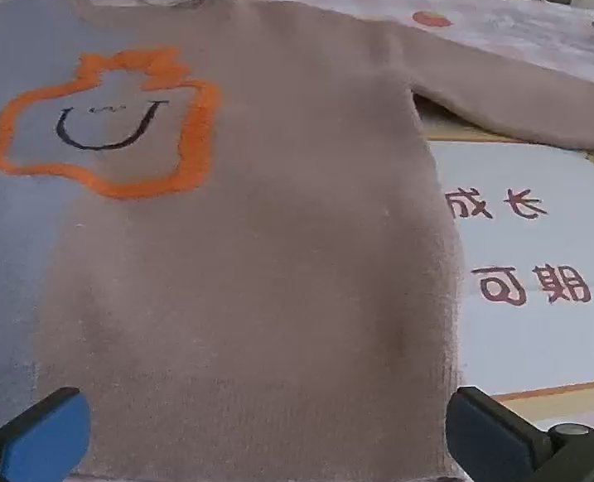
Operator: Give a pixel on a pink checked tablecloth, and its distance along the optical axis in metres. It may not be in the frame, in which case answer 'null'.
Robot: null
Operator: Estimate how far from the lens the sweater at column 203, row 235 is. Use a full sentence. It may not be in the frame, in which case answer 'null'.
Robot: The z-distance from the camera to the sweater at column 203, row 235 is 0.286 metres.
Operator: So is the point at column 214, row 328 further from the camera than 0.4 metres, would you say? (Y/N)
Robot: N
